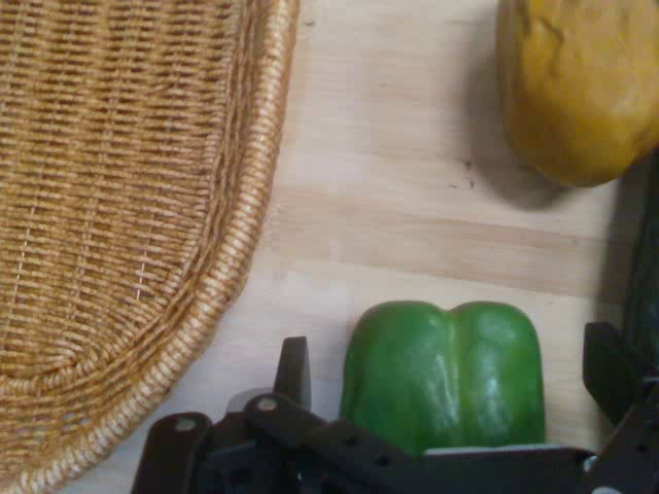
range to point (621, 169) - 8.2in.
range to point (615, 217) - 9.4in.
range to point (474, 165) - 9.9in.
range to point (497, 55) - 9.2in.
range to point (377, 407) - 7.2in.
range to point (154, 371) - 8.1in.
